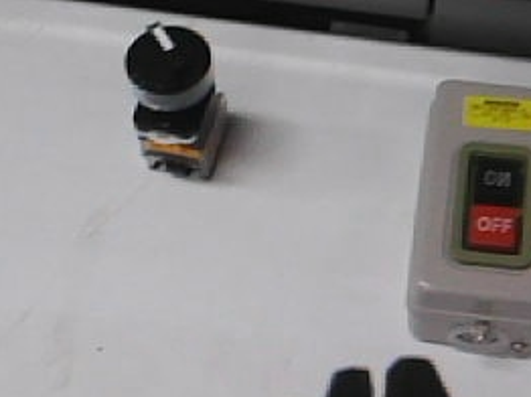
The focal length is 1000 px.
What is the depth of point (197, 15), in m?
0.509
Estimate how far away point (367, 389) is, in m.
0.105
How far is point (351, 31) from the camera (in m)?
0.494
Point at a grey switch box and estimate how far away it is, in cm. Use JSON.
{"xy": [487, 274], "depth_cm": 36.8}
